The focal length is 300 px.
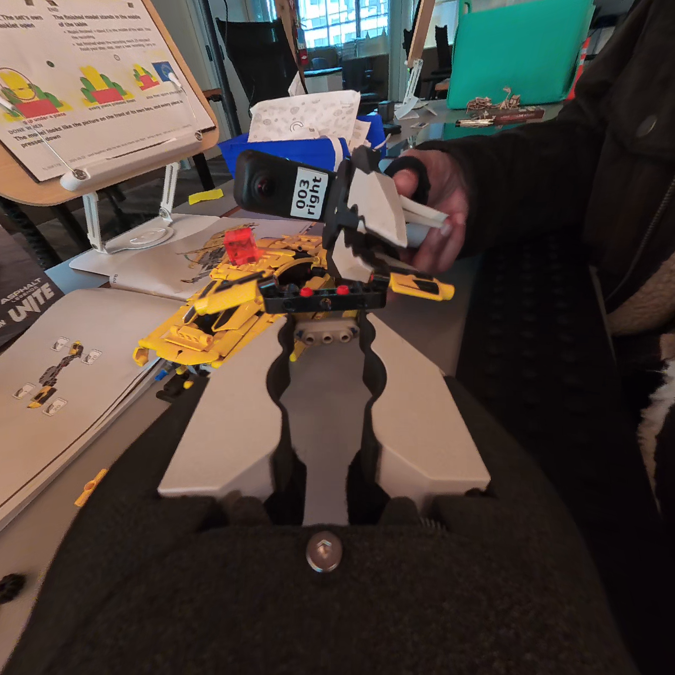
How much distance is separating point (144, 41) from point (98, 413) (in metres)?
0.520

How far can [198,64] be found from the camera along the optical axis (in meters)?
3.943

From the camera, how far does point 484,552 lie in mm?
50

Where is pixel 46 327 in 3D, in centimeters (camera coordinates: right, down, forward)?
(-33.1, -1.1, 32.9)

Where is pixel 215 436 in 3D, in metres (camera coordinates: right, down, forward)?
(-0.031, 0.025, 0.073)

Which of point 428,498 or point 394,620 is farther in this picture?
point 428,498

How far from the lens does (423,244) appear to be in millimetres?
248

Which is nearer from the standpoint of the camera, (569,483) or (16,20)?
(569,483)

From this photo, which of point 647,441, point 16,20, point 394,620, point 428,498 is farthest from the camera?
point 16,20

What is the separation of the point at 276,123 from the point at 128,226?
7.008ft

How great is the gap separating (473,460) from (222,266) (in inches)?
10.92

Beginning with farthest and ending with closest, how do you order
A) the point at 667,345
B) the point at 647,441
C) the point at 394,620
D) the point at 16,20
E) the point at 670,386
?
1. the point at 16,20
2. the point at 667,345
3. the point at 670,386
4. the point at 647,441
5. the point at 394,620

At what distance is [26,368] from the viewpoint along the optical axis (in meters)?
0.295

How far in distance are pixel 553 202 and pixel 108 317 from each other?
0.495 m

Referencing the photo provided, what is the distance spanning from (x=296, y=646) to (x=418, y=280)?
0.126m

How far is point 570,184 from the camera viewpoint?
1.026 feet

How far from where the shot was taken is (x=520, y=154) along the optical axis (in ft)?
1.000

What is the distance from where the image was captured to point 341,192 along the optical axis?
0.232 m

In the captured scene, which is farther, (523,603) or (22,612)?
(22,612)

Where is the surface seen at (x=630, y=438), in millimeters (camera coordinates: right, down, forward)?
(163, 57, 169)

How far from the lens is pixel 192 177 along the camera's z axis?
130.07 inches

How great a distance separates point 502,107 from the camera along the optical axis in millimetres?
1040

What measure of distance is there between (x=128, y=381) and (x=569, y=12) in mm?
1519
